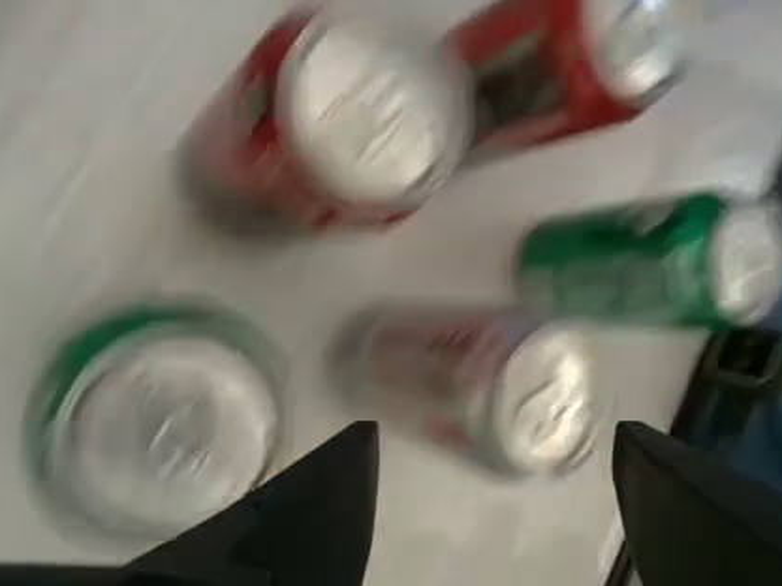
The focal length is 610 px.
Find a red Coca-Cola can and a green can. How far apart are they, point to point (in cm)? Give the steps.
Red Coca-Cola can: pixel (328, 139), depth ≈ 15.6 cm
Green can: pixel (677, 262), depth ≈ 26.2 cm
Offset in the image plane ≈ 13.6 cm
Depth offset = 26.2 - 15.6 = 10.6 cm
Total distance = √(offset in the image plane² + depth offset²) = √(13.6² + 10.6²) = 17.2 cm
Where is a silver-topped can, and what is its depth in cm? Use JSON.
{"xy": [474, 374], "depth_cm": 20.7}
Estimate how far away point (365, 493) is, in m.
0.09
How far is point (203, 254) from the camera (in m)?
0.26
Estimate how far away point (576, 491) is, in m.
0.40
